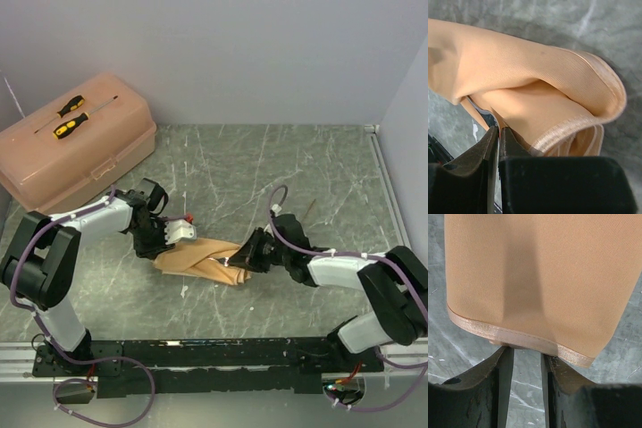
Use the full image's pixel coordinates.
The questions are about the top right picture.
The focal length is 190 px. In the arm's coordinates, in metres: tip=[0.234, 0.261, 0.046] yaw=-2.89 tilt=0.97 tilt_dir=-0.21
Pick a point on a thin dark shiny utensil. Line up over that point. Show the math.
Thin dark shiny utensil: at (478, 108)
Going straight down, the gripper lands at: (533, 116)
Offset right in the image: about -0.052 m
Offset up in the image: about -0.007 m (measured parallel to the ground, though from here the point appears above the landing spot)
Image right, in the arm's axes = (cos(yaw), sin(yaw)) = (cos(-2.89), sin(-2.89)) = (-0.969, -0.249)
Image up, in the arm's axes = (-sin(yaw), cos(yaw)) = (0.249, -0.969)
Move = offset right * image right + offset up * image up = -0.052 * (-0.969, -0.249) + (-0.007) * (0.249, -0.969) = (0.049, 0.020) m
Target = tip + move = (0.234, 0.261) + (0.049, 0.020) = (0.283, 0.281) m
Length of the move = sqrt(0.049^2 + 0.020^2) = 0.053 m
Already lined up (within 0.02 m)? 0.053 >= 0.02, so no
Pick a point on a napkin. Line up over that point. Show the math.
Napkin: at (516, 67)
Going straight down, the gripper lands at: (533, 116)
Offset right in the image: about 0.005 m (measured parallel to the ground, though from here the point appears left of the landing spot)
Offset up in the image: about 0.049 m
Image right, in the arm's axes = (cos(yaw), sin(yaw)) = (cos(-2.89), sin(-2.89)) = (-0.969, -0.249)
Image up, in the arm's axes = (-sin(yaw), cos(yaw)) = (0.249, -0.969)
Move = offset right * image right + offset up * image up = 0.005 * (-0.969, -0.249) + 0.049 * (0.249, -0.969) = (0.007, -0.049) m
Target = tip + move = (0.234, 0.261) + (0.007, -0.049) = (0.241, 0.212) m
Length of the move = sqrt(0.007^2 + (-0.049)^2) = 0.049 m
Already lined up (within 0.02 m)? 0.049 >= 0.02, so no
